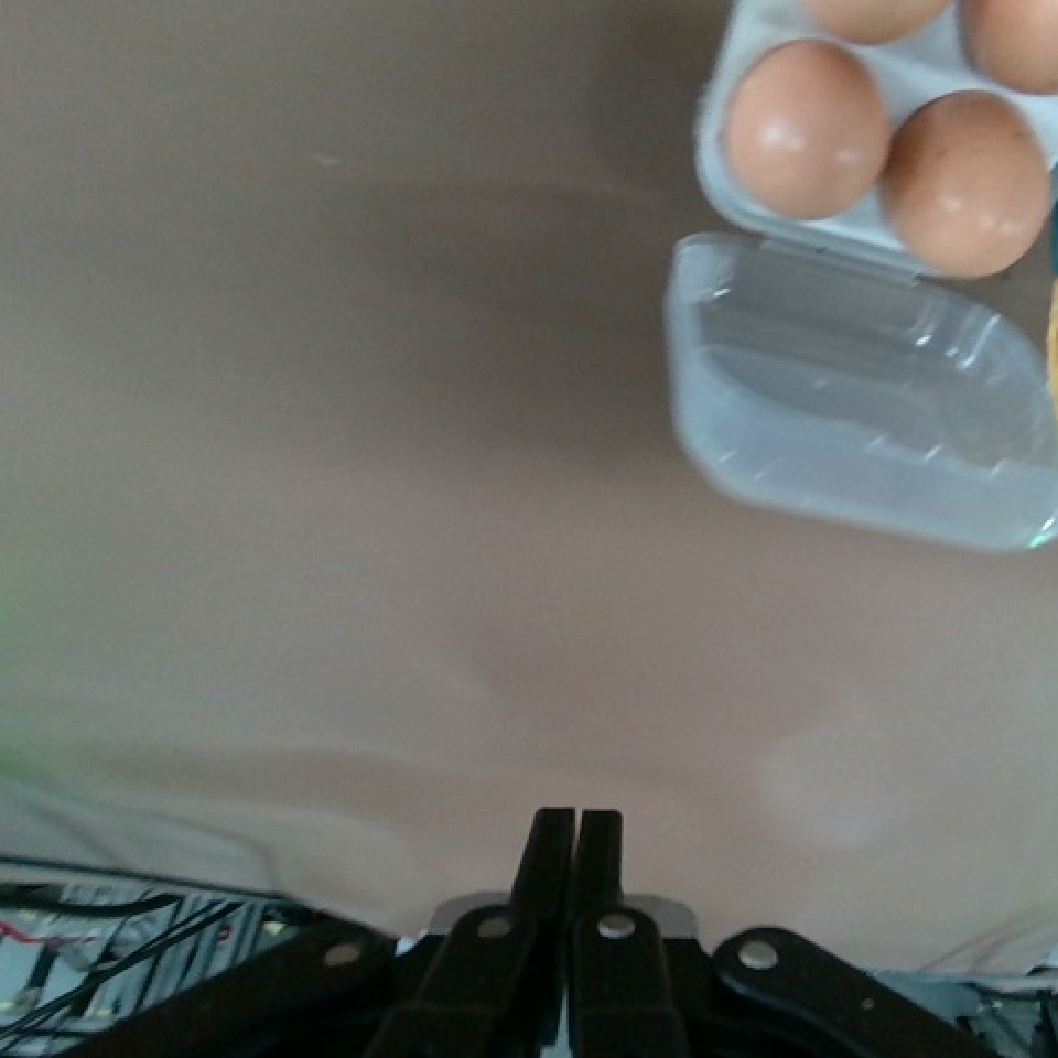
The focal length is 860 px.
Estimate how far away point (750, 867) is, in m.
0.633
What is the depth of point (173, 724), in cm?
49.6
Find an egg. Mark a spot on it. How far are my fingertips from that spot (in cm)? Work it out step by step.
Where the fingertips would meet: pixel (579, 861), depth ≈ 16.4 cm
Egg: pixel (805, 122), depth ≈ 20.4 cm
Ahead = object depth − fingertip depth = 20.4 − 16.4 = 4.0 cm
Right of the fingertips ≈ 5.2 cm
Down from the fingertips ≈ -16.2 cm
Total distance = √(ahead² + right² + down²) = √(4.0² + 5.2² + (-16.2)²) = 17.5 cm
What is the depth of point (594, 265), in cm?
29.2
